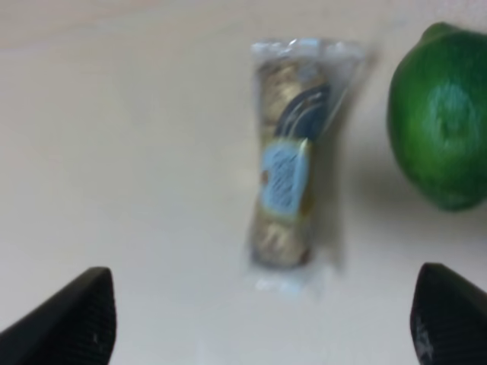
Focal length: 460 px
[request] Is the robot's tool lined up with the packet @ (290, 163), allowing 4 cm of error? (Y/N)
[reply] Y.
